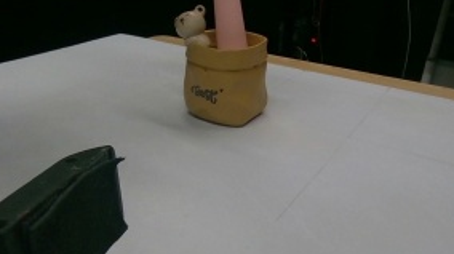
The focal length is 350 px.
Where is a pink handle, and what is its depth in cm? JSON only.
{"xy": [230, 27], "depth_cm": 32.5}
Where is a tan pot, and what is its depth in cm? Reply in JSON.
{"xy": [226, 88], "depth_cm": 31.9}
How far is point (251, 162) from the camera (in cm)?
28.8
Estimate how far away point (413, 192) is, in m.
0.25
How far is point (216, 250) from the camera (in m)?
0.21
